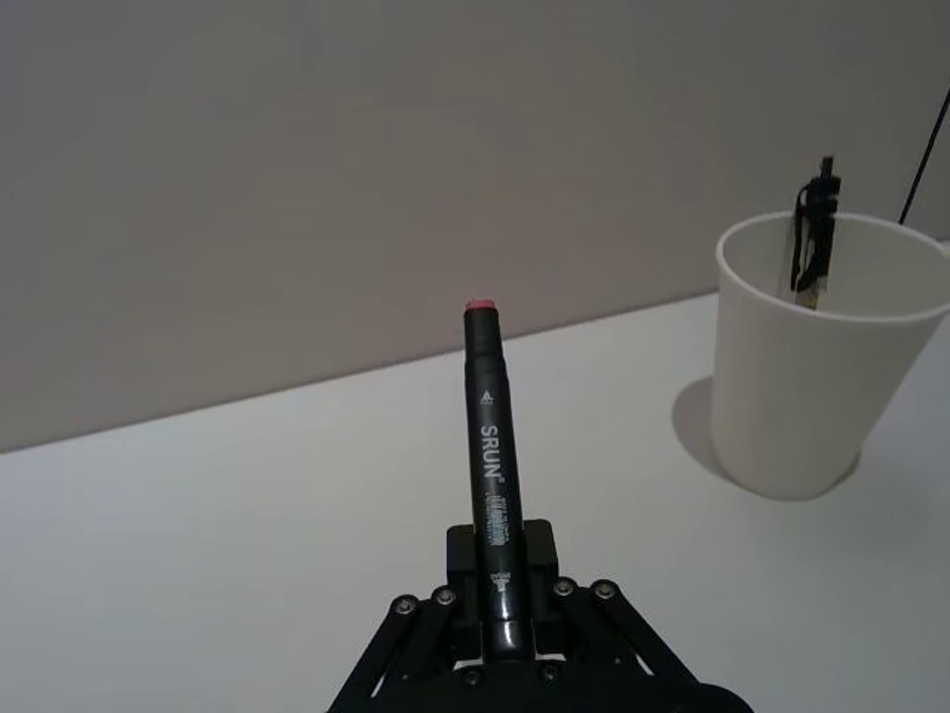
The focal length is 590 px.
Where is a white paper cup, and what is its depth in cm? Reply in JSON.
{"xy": [809, 372], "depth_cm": 21.7}
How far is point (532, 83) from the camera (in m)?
0.308
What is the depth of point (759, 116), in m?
0.351
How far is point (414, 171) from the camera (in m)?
0.318
